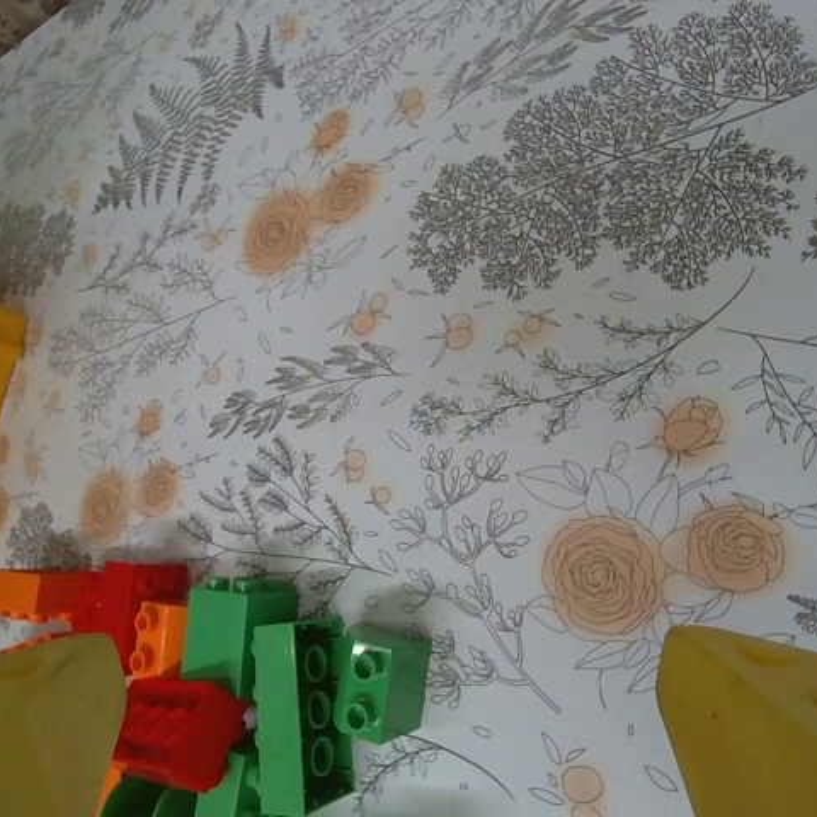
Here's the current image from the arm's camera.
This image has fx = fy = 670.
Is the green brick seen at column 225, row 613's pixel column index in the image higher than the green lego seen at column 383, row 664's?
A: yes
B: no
B

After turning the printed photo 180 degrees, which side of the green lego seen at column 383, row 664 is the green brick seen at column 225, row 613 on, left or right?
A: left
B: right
B

